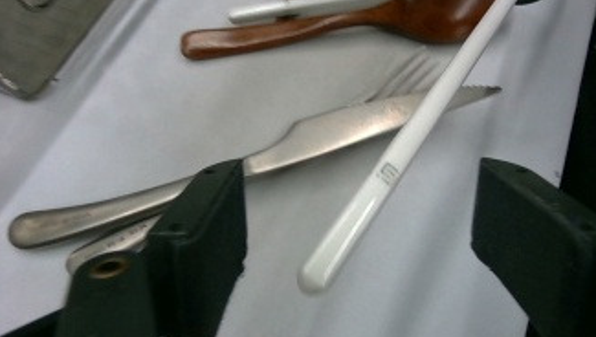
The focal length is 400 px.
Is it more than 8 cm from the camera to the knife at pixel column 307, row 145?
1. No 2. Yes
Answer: 2.
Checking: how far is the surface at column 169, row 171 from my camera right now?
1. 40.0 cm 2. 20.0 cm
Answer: 2.
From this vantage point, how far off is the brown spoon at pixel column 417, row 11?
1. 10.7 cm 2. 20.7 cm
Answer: 2.
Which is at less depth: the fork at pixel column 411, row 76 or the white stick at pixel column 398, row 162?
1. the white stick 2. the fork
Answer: 1.
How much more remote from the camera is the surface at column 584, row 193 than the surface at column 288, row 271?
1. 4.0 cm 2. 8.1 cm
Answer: 1.
